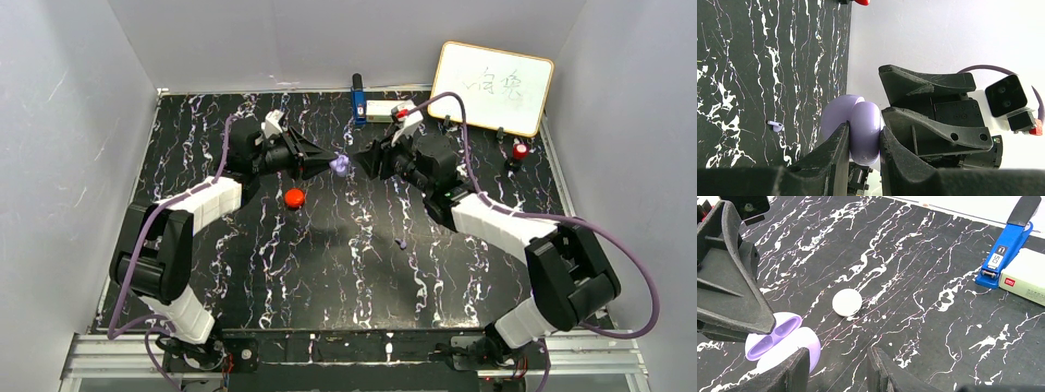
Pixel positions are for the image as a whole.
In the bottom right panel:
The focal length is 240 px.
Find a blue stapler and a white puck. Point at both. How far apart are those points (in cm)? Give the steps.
Blue stapler: at (1007, 244), depth ≈ 33.9 cm
White puck: at (847, 301), depth ≈ 39.6 cm
Gap across the image ≈ 24.2 cm
Depth gap = 39.6 − 33.9 = 5.7 cm
Total distance = √(gap across the image² + depth gap²) = √(24.2² + 5.7²) = 24.9 cm
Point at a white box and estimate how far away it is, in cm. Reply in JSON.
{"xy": [1027, 275], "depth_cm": 31.6}
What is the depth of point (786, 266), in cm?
50.2
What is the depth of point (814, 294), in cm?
44.2
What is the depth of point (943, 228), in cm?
44.4
